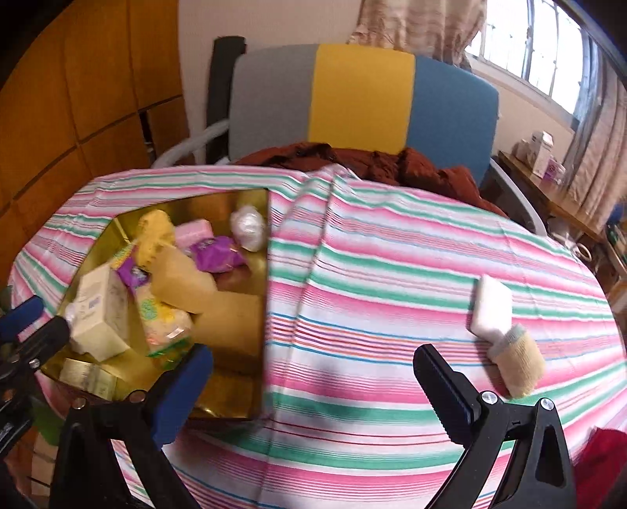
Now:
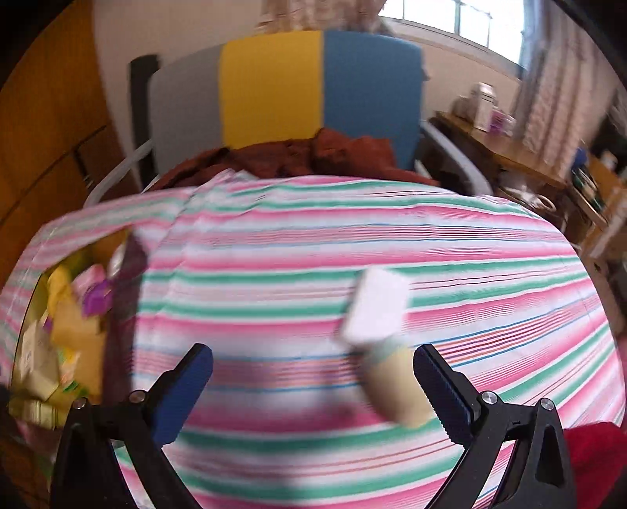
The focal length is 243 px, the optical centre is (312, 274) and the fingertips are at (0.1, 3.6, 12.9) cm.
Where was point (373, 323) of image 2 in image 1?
[495, 318]
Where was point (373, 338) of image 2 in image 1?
[497, 330]
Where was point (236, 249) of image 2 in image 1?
[376, 240]
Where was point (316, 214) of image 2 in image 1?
[434, 225]
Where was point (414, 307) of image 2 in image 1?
[513, 313]
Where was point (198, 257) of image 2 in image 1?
[340, 238]
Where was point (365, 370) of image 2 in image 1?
[497, 354]
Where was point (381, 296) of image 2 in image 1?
[497, 299]
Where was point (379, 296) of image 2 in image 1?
[496, 300]
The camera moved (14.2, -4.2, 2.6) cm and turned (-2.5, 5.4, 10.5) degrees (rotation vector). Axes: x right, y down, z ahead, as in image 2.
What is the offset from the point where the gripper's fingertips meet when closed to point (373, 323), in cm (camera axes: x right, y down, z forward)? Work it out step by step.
Match in image 1: (495, 318)
Lens distortion: too large to triangulate
Estimated depth ≈ 22.0 cm
Right of the camera ≈ 5.7 cm
Down from the camera ≈ 4.6 cm
From the fingertips = (right, down, depth) − fingertips = (5.7, 4.6, 22.0) − (0.1, 3.6, 12.9) = (5.6, 1.0, 9.1) cm
Between the fingers? no
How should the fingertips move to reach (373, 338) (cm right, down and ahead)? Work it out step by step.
Match in image 1: (497, 330)
Lens distortion: too large to triangulate
Estimated depth ≈ 21.0 cm
Right of the camera ≈ 5.6 cm
Down from the camera ≈ 5.8 cm
From the fingertips = (right, down, depth) − fingertips = (5.6, 5.8, 21.0) − (0.1, 3.6, 12.9) = (5.5, 2.2, 8.1) cm
Between the fingers? no
